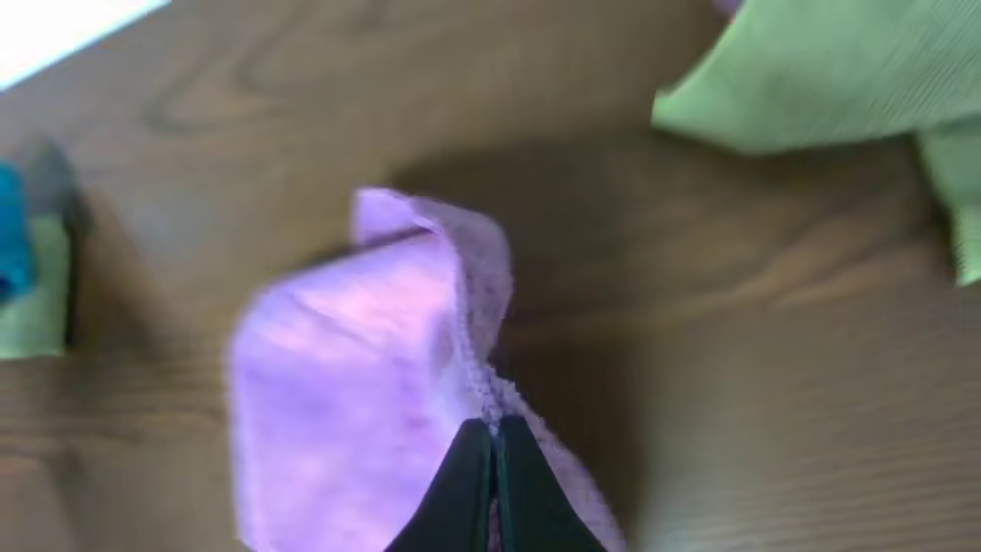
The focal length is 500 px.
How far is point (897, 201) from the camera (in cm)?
22.2
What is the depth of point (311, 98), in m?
0.34
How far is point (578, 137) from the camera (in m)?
0.28
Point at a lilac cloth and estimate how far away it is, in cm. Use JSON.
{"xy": [362, 374], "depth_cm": 28.4}
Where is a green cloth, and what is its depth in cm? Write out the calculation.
Pixel: (36, 313)
Opposite edges: (30, 356), (39, 217)
Size in the image = sqrt((39 - 30)^2 + (356 - 217)^2) = 139 px
Real size: about 11.1 cm
Distance from the camera = focal length * real size / size in the image = 500 * 11.1 / 139 = 39.9 cm
